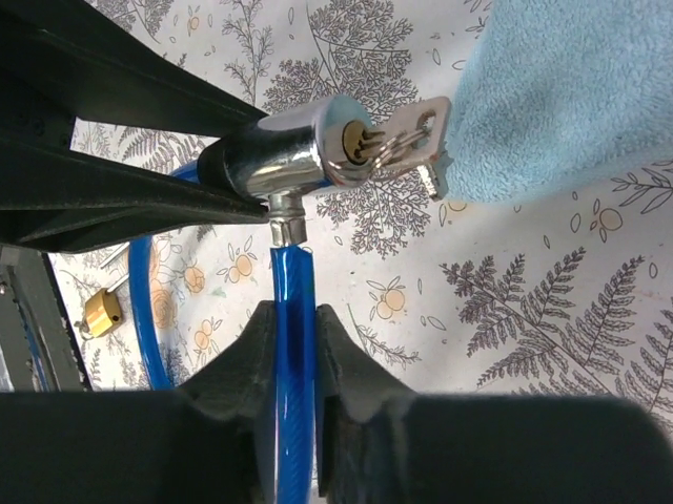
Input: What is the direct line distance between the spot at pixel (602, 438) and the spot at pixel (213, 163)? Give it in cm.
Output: around 12.6 centimetres
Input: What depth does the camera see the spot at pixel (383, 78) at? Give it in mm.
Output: around 216 millimetres
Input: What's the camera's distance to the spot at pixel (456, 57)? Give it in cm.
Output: around 19.9 centimetres
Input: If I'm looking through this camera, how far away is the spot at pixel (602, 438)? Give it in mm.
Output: around 33 millimetres
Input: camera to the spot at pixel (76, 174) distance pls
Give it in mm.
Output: around 111 millimetres
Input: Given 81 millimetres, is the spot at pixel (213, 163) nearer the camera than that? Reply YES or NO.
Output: NO
